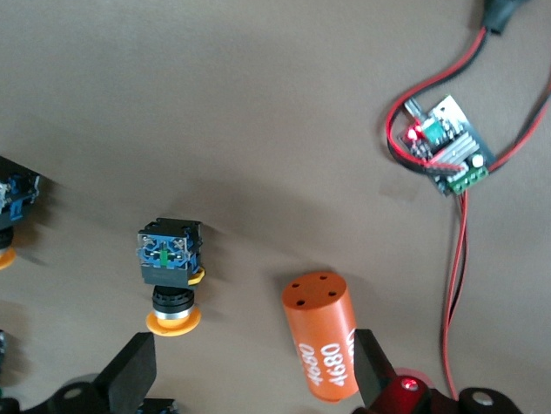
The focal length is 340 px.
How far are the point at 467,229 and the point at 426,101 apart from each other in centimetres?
8.9

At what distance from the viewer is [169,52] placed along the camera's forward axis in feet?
0.67

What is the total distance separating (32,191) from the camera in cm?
24.2

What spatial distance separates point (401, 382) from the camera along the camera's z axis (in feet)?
0.34

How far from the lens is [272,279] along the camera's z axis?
0.25 metres

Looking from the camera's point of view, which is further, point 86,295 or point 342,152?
point 86,295

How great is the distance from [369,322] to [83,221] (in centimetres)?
22.9

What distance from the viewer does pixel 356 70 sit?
0.638 ft

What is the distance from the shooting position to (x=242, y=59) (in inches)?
7.86

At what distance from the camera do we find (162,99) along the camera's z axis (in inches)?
8.40

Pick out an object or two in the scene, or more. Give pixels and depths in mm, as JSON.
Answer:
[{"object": "orange cylinder", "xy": [323, 334], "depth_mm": 214}, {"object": "yellow button", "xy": [172, 274], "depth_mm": 227}]

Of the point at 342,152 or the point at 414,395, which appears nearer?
the point at 414,395

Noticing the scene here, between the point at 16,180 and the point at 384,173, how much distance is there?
0.24m

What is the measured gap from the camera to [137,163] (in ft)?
0.76

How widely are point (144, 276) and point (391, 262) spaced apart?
17.0 cm

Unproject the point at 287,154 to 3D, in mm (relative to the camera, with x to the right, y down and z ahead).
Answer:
(8, -33, 217)

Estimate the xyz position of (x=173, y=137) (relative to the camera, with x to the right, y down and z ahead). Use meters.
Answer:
(-0.067, -0.046, 0.221)

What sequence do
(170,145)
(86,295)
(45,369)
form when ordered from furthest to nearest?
(45,369) > (86,295) > (170,145)
